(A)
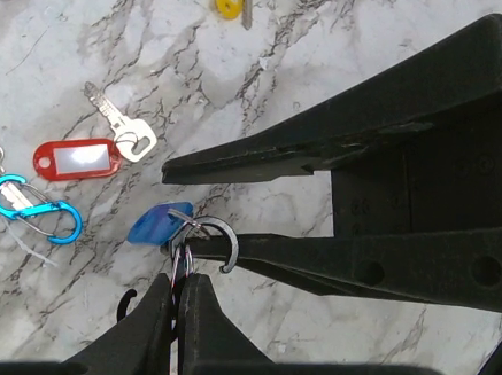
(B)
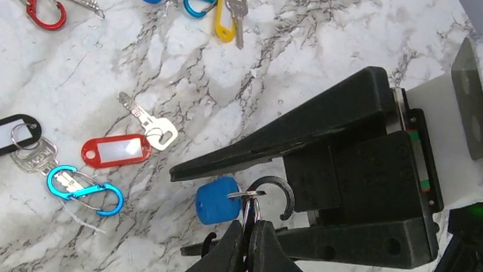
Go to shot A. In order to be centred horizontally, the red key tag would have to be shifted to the right.
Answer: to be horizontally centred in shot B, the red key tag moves right.
